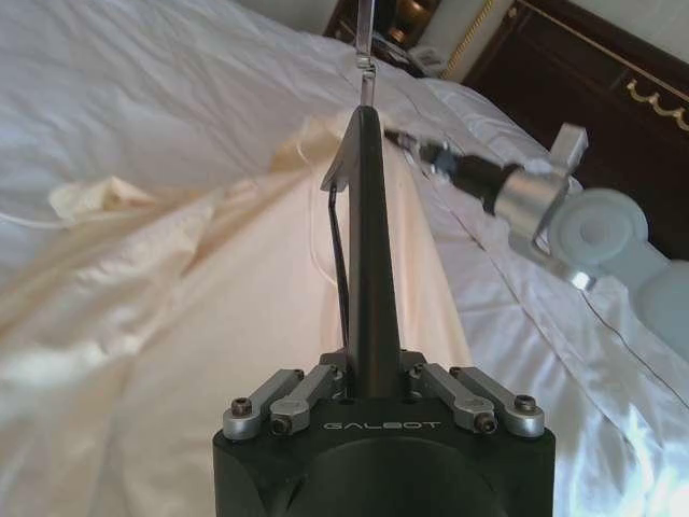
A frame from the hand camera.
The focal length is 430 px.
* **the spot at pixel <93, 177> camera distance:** 0.542 m.
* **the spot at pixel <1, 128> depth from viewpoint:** 0.518 m.
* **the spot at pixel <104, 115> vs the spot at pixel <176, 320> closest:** The spot at pixel <176, 320>.
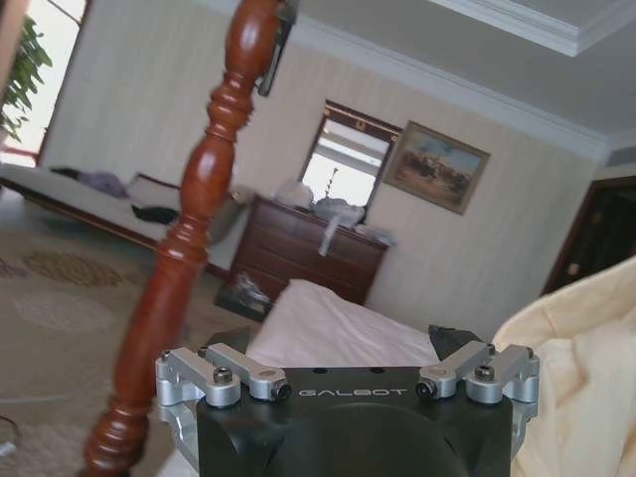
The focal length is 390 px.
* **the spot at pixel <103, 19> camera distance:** 3.621 m.
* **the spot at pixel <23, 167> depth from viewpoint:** 3.069 m.
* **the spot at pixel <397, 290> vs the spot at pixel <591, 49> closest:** The spot at pixel <591, 49>.
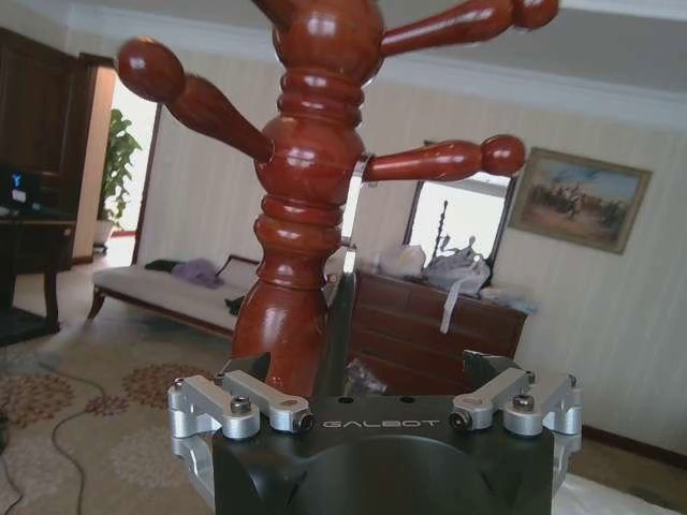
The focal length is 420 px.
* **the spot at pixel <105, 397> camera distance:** 2.281 m.
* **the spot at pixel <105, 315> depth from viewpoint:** 3.340 m.
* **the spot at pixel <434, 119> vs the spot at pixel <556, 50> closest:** The spot at pixel <556, 50>.
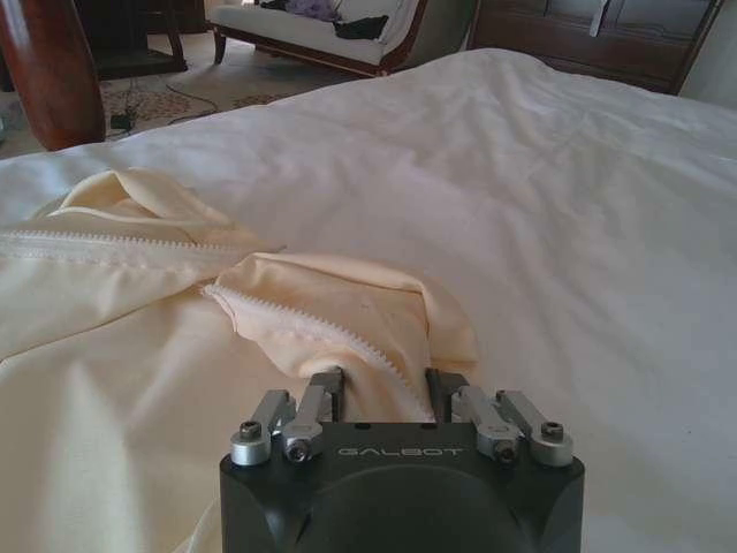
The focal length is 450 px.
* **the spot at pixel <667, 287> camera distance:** 0.379 m.
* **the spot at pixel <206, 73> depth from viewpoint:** 3.241 m.
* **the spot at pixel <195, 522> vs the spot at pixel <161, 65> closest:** The spot at pixel <195, 522>.
